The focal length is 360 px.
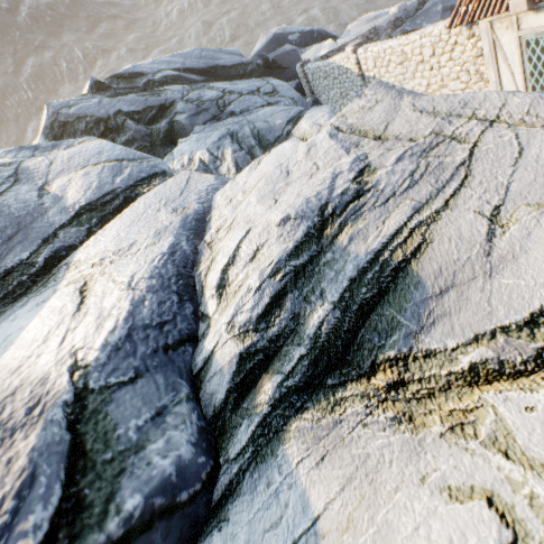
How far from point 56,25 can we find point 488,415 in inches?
4061

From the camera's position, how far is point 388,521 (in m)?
2.21

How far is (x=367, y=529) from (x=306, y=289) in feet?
6.23

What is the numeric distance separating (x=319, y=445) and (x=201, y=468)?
95 centimetres

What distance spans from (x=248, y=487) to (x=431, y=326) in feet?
6.37

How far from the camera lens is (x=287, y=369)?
3.19 metres

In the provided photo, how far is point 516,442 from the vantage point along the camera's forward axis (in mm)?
2163

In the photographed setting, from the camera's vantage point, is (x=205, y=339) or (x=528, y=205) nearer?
(x=528, y=205)

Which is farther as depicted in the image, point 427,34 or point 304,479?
point 427,34

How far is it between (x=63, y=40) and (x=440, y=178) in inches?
3829

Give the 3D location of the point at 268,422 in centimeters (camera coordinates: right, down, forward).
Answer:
(-3, 127, 311)

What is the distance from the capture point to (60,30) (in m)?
74.5

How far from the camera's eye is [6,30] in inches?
2843

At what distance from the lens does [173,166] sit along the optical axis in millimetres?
11801

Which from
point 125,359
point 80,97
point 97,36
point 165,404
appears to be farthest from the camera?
point 97,36

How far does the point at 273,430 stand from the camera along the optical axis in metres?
3.08

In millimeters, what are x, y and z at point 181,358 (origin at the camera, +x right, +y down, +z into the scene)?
(-954, 894, 3748)

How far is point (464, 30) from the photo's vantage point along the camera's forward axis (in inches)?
345

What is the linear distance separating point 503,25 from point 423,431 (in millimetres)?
9131

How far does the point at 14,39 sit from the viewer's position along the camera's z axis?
7206cm

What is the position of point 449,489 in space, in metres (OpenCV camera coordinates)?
(1.02, 1.25, 2.17)

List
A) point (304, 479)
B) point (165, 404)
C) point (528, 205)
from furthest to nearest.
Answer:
point (165, 404), point (528, 205), point (304, 479)
